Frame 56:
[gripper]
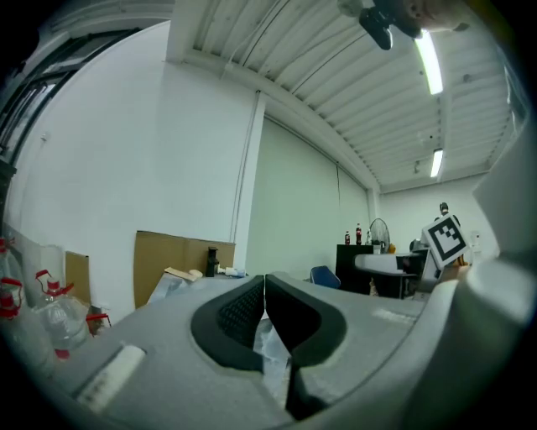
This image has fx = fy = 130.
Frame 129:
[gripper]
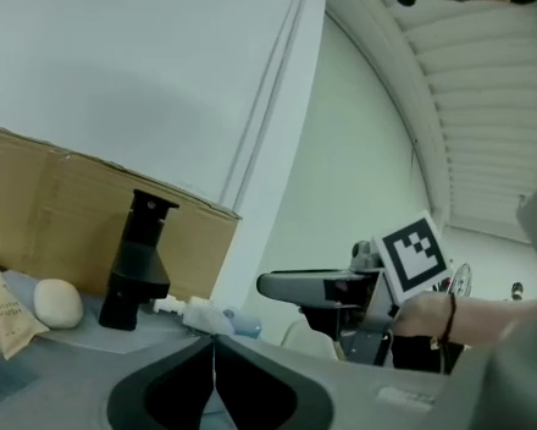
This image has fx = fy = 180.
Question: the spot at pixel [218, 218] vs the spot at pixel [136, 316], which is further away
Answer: The spot at pixel [218, 218] is more distant.

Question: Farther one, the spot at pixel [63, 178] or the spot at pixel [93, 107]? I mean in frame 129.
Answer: That would be the spot at pixel [93, 107].

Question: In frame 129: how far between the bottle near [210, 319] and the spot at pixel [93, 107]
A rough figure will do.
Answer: 39 cm or so.

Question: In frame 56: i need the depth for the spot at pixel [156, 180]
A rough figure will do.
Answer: The depth is 62 cm.

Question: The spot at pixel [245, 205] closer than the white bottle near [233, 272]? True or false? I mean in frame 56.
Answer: False.

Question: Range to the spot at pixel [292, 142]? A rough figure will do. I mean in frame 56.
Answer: 161 cm, roughly.

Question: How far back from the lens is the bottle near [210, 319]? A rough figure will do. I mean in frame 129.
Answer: About 22 cm from the camera.

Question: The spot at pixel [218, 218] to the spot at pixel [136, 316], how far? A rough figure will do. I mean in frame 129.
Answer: Straight line: 20 cm.

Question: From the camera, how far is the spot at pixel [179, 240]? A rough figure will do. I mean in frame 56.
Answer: I'd say 64 cm.

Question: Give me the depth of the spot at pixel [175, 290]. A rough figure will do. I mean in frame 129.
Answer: The depth is 26 cm.

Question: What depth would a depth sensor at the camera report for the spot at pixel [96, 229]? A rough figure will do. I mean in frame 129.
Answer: Its depth is about 18 cm.

